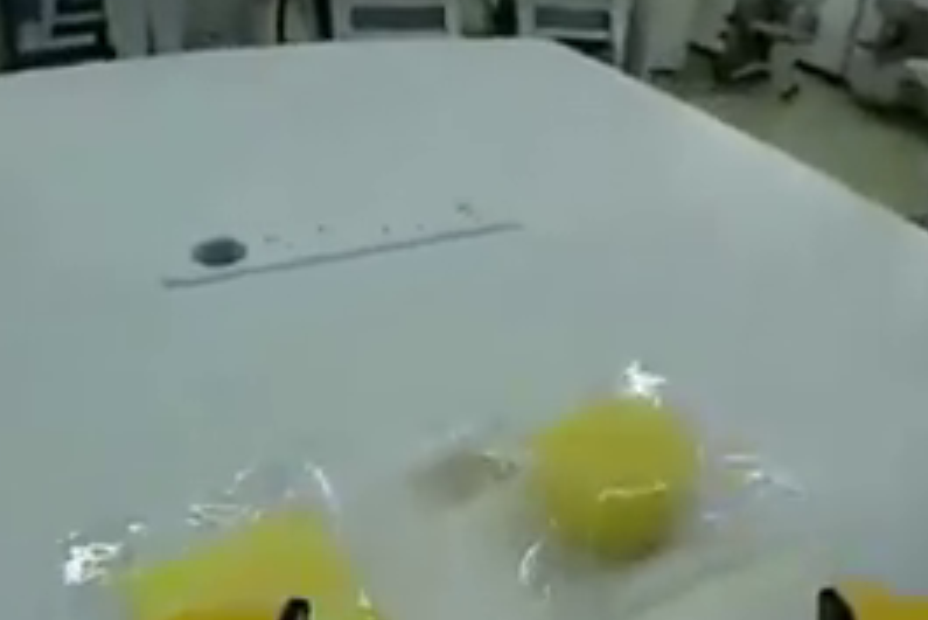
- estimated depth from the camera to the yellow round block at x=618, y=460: 34.1 cm.
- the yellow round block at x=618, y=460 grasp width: 8.2 cm.
